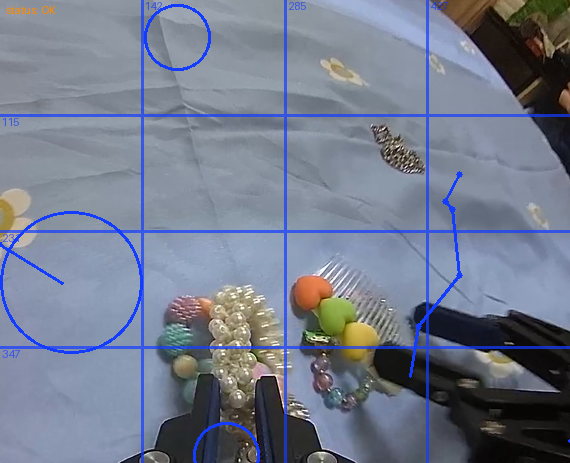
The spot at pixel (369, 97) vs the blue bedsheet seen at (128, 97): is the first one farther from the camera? yes
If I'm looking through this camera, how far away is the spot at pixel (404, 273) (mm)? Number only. 244
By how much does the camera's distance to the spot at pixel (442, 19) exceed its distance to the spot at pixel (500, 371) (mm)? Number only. 629
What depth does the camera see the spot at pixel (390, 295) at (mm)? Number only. 226
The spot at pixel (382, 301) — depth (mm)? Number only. 221
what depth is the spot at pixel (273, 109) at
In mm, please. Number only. 273
